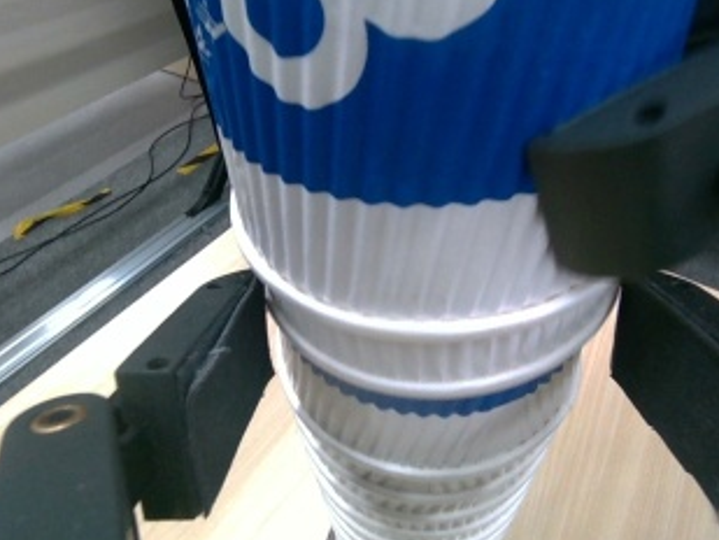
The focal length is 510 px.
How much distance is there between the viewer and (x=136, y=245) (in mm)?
1483

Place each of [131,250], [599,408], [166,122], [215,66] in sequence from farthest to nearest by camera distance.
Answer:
[166,122], [131,250], [599,408], [215,66]

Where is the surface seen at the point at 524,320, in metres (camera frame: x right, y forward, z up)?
(0.022, 0.066, -0.007)

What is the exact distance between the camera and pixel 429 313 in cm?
6.6

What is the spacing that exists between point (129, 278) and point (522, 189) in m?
1.472

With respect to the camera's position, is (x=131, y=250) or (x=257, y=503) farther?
(x=131, y=250)

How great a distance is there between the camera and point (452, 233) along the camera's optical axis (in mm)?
57

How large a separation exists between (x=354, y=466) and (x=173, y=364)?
44 millimetres

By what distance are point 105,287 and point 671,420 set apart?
146.3 centimetres

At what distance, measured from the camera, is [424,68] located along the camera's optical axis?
0.172ft

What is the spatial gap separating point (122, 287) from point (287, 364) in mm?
1403

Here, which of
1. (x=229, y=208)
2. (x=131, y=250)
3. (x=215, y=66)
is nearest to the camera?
(x=215, y=66)

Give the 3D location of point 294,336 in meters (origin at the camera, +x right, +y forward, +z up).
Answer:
(-0.010, 0.083, -0.011)

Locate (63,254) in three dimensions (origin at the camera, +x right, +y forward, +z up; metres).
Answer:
(-0.825, 1.467, 0.042)

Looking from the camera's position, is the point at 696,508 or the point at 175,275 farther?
the point at 175,275

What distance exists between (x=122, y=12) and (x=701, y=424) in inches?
72.45

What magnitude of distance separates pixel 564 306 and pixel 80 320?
1426 millimetres

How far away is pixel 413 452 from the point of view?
0.088 meters

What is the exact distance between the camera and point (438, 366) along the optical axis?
71mm

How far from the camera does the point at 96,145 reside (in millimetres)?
1840

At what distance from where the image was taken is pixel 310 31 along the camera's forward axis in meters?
0.048

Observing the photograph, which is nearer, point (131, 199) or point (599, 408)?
point (599, 408)

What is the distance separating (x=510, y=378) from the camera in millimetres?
74
